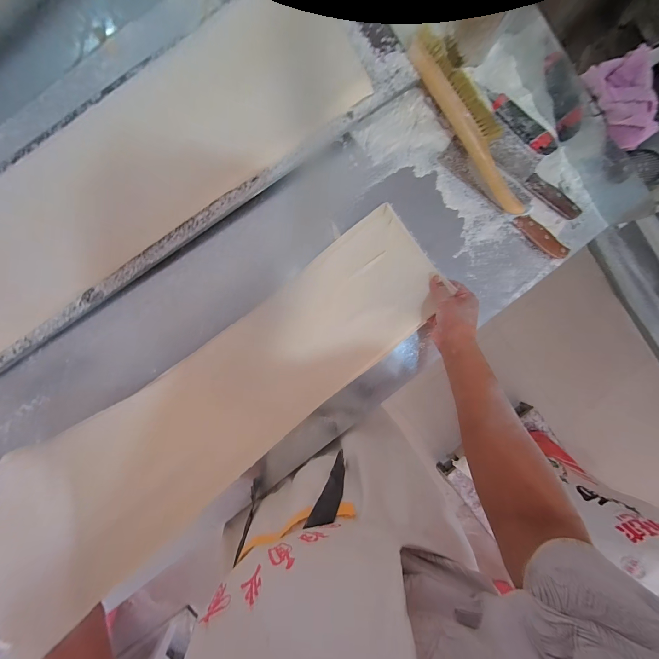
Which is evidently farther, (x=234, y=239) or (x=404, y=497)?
(x=234, y=239)

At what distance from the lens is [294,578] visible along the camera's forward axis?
0.267 meters

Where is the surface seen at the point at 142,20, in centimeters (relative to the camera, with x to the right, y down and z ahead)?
(-32.6, -53.9, 52.0)

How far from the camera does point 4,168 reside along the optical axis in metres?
0.501

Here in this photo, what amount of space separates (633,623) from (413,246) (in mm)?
491

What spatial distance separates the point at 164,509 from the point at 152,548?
0.046 meters

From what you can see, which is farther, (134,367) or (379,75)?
(134,367)

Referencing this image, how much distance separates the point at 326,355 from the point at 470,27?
0.583 meters

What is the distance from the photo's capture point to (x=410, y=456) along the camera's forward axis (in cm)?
57.4

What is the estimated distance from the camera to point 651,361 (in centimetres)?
160.4

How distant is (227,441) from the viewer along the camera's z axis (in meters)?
0.521

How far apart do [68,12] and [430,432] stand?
155.4 cm

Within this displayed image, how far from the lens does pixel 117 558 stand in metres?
0.384

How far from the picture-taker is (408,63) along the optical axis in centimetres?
49.7

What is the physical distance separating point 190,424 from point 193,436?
20mm

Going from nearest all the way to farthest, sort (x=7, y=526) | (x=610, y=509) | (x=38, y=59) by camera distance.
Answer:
(x=7, y=526), (x=38, y=59), (x=610, y=509)

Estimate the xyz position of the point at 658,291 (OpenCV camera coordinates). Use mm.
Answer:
(1690, -197, 1534)

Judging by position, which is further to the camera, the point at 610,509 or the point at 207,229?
the point at 610,509

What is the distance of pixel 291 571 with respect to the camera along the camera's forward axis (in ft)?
0.901

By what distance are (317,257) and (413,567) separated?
0.469 m

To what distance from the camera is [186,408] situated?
1.649 ft

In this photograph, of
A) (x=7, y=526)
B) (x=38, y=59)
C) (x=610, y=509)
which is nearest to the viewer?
(x=7, y=526)

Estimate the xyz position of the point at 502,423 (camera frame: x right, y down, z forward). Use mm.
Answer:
(225, 122, 389)
